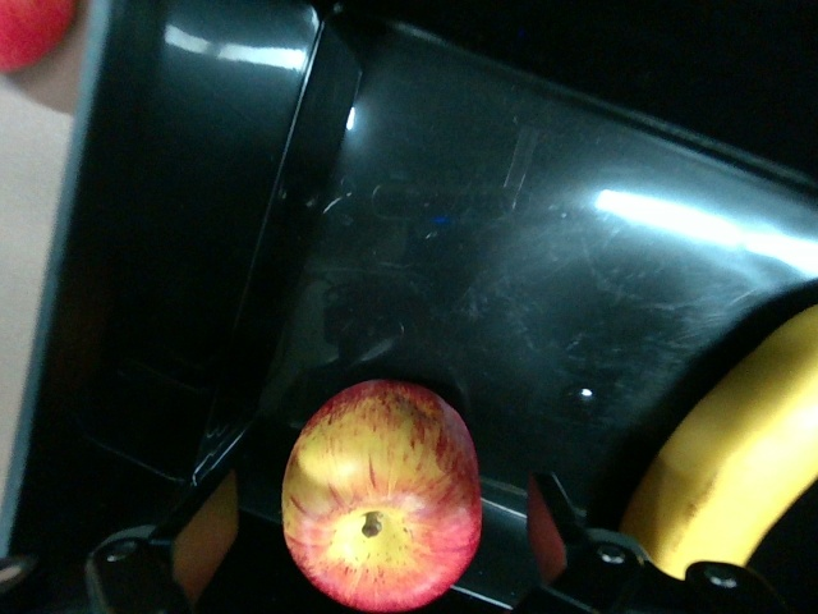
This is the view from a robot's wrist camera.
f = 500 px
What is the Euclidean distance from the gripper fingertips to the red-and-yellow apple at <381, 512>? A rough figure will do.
~1 cm
